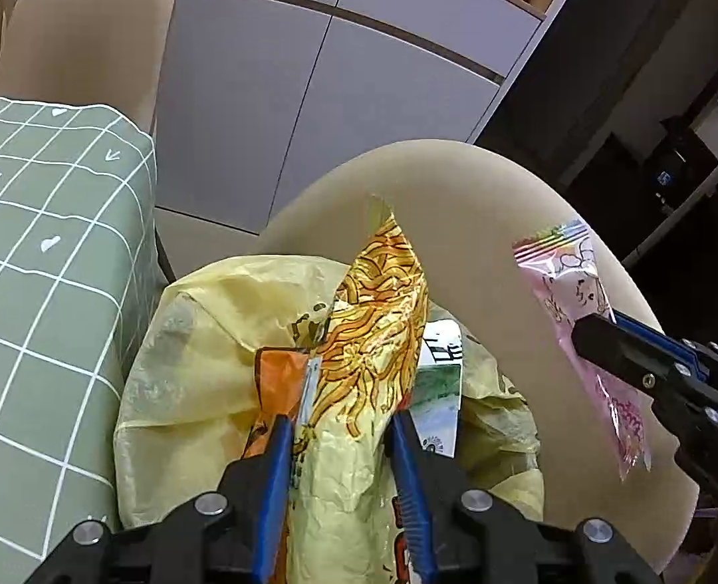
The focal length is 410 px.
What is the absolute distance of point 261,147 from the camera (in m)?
1.038

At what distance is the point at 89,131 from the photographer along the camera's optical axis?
27.8 centimetres

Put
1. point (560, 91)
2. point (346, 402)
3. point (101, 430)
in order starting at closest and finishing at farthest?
point (346, 402) < point (101, 430) < point (560, 91)

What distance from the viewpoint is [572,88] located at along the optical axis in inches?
86.48

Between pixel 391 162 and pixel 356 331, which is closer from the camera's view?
pixel 356 331

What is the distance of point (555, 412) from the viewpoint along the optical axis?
0.716 ft

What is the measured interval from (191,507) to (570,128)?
9.516 ft

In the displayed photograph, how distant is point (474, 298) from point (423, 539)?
0.197m

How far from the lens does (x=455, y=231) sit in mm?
250

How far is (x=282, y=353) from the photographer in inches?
7.26

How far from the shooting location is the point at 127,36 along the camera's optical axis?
0.520 metres

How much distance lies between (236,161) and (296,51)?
373mm

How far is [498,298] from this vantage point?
0.243 m

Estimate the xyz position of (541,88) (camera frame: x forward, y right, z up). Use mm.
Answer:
(2389, 1270, 1433)

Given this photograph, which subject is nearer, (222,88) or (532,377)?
(532,377)

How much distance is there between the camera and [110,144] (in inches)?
10.91

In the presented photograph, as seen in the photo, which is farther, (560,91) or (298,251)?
(560,91)

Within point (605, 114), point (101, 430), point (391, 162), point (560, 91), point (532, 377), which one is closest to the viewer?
point (101, 430)

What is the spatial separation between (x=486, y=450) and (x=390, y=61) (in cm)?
87.9

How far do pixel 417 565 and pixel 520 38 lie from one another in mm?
1002

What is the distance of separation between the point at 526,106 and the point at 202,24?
246.9 cm

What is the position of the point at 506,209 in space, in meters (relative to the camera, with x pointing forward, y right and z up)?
(0.236, 0.090, 0.051)

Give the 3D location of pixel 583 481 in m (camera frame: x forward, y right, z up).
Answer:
(0.199, 0.137, -0.110)
